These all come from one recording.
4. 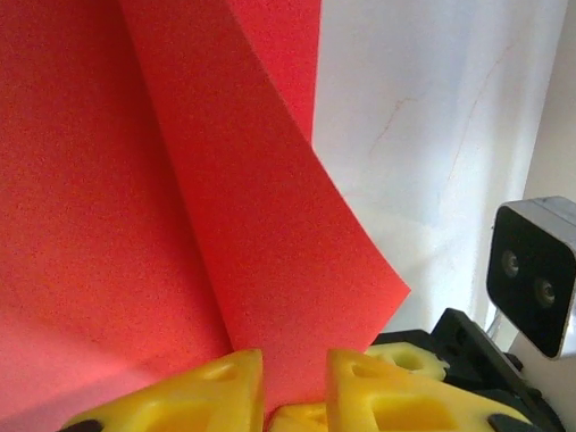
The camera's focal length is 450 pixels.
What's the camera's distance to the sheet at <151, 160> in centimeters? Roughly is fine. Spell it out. Ten centimetres
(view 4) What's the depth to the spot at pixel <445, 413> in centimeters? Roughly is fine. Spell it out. Seven centimetres
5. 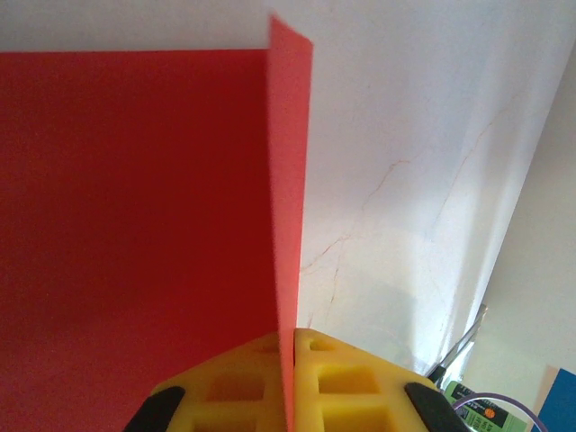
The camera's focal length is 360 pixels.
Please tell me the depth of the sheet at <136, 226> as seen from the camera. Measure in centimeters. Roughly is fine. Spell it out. Nine centimetres
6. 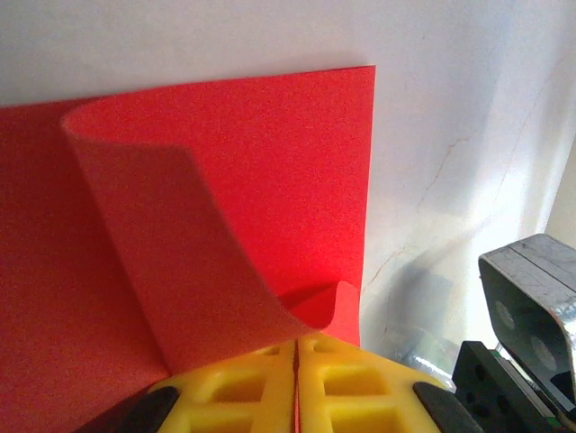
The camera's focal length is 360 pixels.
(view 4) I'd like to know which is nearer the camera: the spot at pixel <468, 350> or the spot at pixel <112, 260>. The spot at pixel <112, 260>
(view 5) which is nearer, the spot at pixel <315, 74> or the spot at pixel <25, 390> The spot at pixel <25, 390>
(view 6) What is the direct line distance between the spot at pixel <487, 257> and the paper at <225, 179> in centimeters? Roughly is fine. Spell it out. Ten centimetres
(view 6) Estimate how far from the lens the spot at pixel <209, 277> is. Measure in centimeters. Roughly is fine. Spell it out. Six centimetres
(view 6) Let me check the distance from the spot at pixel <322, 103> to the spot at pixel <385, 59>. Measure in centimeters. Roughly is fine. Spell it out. Three centimetres
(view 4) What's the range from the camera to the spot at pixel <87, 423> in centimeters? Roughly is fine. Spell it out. Six centimetres
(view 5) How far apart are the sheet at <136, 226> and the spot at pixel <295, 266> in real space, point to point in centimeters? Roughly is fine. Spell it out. Eight centimetres
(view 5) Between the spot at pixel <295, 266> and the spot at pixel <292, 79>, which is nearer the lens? The spot at pixel <292, 79>
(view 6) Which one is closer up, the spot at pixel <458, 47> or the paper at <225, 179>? The paper at <225, 179>
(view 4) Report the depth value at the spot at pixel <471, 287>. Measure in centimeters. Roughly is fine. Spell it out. Forty-two centimetres
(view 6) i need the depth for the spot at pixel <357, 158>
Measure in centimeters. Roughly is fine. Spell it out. Nine centimetres
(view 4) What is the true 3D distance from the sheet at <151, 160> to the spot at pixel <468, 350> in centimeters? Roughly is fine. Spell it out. Fifteen centimetres
